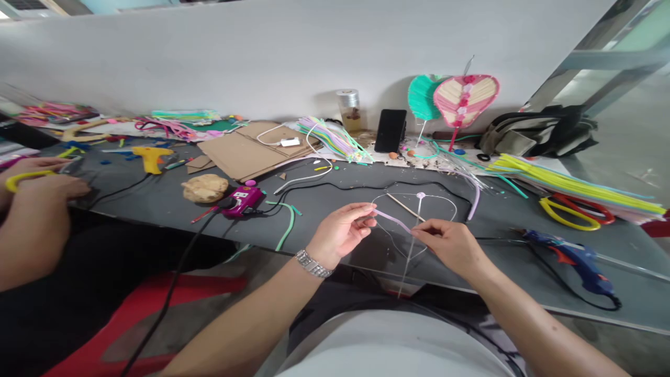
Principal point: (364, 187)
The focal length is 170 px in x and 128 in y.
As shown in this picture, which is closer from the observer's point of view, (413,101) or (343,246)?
(343,246)

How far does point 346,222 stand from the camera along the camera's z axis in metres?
0.266

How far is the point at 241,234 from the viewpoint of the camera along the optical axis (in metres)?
0.378

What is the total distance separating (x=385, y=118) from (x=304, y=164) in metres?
0.311

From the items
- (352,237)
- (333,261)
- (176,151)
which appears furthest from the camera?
(176,151)

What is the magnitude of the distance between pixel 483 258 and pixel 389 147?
42.5cm

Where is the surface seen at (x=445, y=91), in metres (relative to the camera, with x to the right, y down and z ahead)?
(0.215, -0.340, 0.455)

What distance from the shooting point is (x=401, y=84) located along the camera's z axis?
54.0 cm

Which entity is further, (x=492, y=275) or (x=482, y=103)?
(x=482, y=103)

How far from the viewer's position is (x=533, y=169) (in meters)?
0.418

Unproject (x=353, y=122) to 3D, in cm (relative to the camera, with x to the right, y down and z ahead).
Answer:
(-4.0, -30.7, 60.5)

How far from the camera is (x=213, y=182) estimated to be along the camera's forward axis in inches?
16.79

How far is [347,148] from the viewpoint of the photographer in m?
0.499

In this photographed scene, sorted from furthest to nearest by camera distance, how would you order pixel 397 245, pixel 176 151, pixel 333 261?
1. pixel 176 151
2. pixel 397 245
3. pixel 333 261

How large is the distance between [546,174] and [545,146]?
0.134 m

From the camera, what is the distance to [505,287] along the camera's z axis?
195mm

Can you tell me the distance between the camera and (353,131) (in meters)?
0.672

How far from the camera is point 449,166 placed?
493 millimetres

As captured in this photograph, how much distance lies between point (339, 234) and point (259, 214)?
260 mm

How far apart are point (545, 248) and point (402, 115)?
1.715ft

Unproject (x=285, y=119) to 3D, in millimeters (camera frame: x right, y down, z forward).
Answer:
(-329, -377, 712)

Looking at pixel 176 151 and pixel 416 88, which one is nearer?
pixel 416 88

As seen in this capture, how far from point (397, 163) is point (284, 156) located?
35.5 centimetres
